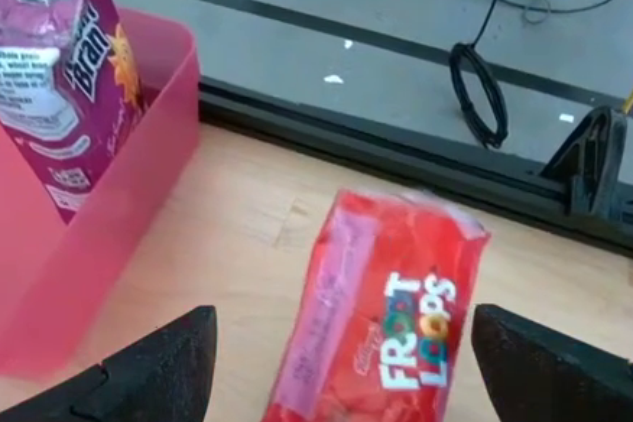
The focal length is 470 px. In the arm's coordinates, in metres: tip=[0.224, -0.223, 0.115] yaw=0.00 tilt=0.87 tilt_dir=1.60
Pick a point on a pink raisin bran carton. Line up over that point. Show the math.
Pink raisin bran carton: at (31, 33)
Where the gripper would land: (342, 329)
Gap right in the picture ≈ -0.100 m
Gap up in the picture ≈ 0.099 m
Picture right, in the arm's axes = (cos(yaw), sin(yaw)) = (cos(0.00), sin(0.00)) = (1.000, 0.000)
Picture up, in the arm's axes = (-sin(yaw), cos(yaw)) = (0.000, 1.000)
Move = gap right × picture right + gap up × picture up = -0.100 × (1.000, 0.000) + 0.099 × (0.000, 1.000) = (-0.100, 0.099) m
Goal = tip + move = (0.224, -0.223) + (-0.100, 0.099) = (0.124, -0.124) m
Distance to move = √((-0.100)² + 0.099²) = 0.141 m
Lined up already (within 0.02 m)? 0.141 ≥ 0.02, so no
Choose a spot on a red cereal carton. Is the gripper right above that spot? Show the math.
Red cereal carton: at (351, 419)
Where the gripper would land: (342, 329)
Gap right in the picture ≈ 0.001 m
Gap up in the picture ≈ -0.021 m
Picture right, in the arm's axes = (cos(yaw), sin(yaw)) = (cos(0.00), sin(0.00)) = (1.000, 0.000)
Picture up, in the arm's axes = (-sin(yaw), cos(yaw)) = (0.000, 1.000)
Move = gap right × picture right + gap up × picture up = 0.001 × (1.000, 0.000) + (-0.021) × (0.000, 1.000) = (0.001, -0.021) m
Goal = tip + move = (0.224, -0.223) + (0.001, -0.021) = (0.225, -0.244) m
Distance to move = √(0.001² + (-0.021)²) = 0.021 m
Lined up (within 0.02 m)? 0.021 ≥ 0.02, so no
